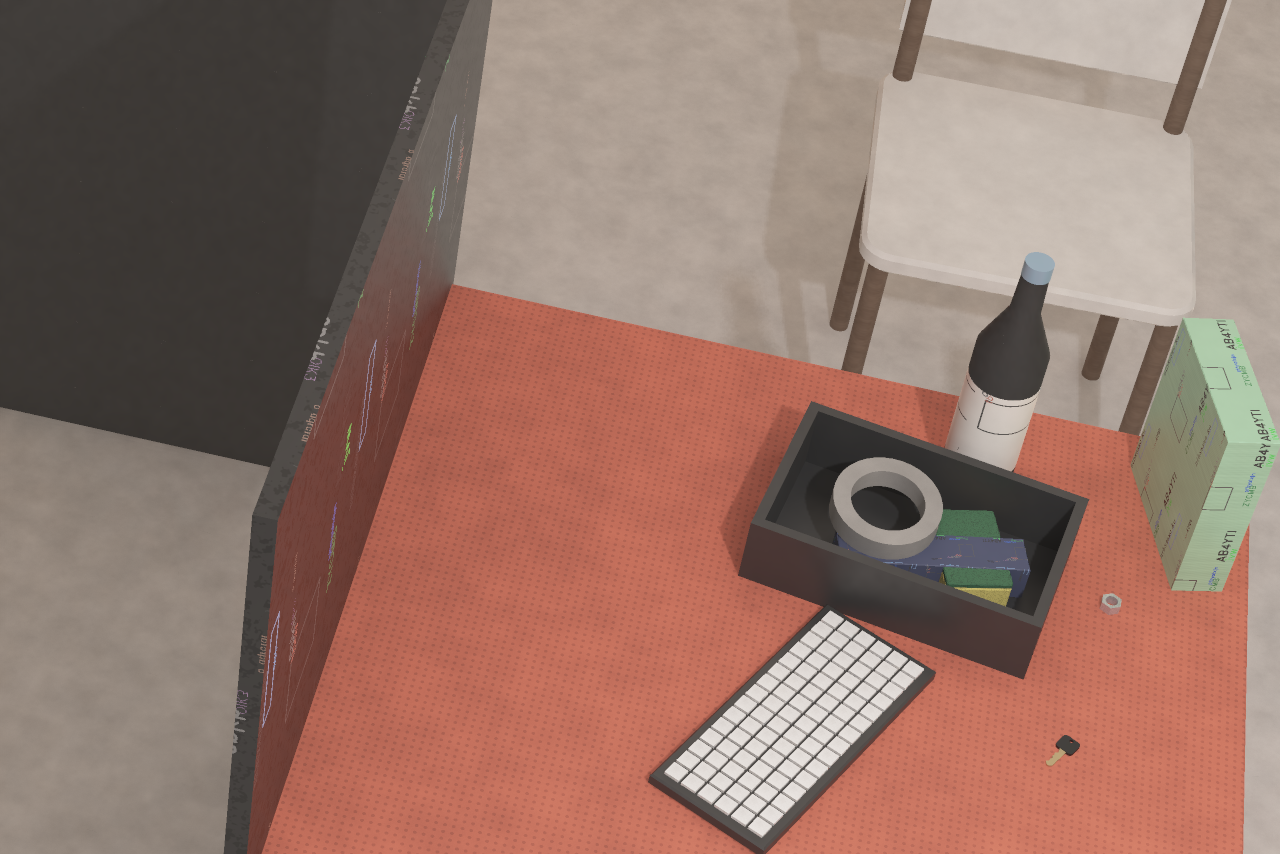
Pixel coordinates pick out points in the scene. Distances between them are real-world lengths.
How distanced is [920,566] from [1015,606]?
112 millimetres

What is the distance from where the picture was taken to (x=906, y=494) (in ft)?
10.041

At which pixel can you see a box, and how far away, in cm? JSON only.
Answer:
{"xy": [1204, 454], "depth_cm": 301.4}

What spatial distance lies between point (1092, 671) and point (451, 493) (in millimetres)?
663

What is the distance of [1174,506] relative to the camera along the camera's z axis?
309.2 centimetres

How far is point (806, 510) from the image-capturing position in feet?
10.165

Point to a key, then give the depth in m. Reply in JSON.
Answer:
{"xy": [1063, 749], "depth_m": 2.909}

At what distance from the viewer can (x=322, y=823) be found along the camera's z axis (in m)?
2.715

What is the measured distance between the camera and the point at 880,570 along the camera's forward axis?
9.673 feet

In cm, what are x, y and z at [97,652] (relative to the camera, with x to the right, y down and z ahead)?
(-68.1, 28.3, 380.1)

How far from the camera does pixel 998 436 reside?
307.8 cm

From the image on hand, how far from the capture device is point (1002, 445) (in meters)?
3.087

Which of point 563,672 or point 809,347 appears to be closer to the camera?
point 563,672

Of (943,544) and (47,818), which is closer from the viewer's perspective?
(943,544)

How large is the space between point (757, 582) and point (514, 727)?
0.324 meters

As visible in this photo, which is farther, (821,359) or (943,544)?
(821,359)

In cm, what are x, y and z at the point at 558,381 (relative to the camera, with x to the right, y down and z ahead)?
(-8.6, -4.8, 319.0)

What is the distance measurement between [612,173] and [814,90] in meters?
0.429

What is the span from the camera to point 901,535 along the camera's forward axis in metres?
2.996
